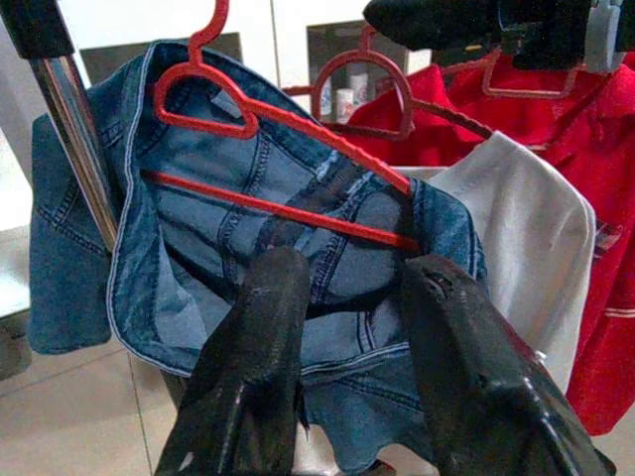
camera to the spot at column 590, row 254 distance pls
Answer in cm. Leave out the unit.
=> 28.3
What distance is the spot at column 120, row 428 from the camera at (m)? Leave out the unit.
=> 0.907
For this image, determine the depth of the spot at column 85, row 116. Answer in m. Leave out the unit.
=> 0.204
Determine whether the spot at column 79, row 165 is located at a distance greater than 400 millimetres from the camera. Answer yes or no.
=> no
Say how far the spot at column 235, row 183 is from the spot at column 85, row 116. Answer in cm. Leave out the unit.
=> 10.8
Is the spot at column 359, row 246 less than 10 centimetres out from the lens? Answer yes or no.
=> no
